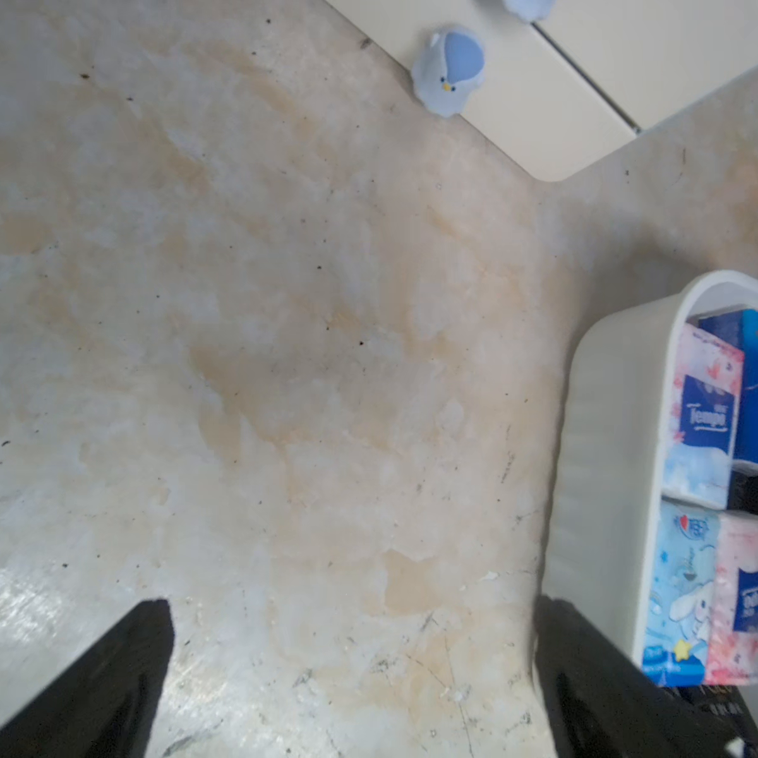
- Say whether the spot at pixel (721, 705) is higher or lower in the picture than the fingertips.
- Lower
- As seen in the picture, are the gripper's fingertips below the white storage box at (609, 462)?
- Yes
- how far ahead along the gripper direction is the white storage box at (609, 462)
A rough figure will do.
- About 10cm
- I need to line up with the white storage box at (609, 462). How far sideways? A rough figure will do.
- 11cm right
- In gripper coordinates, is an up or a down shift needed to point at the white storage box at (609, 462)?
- Down
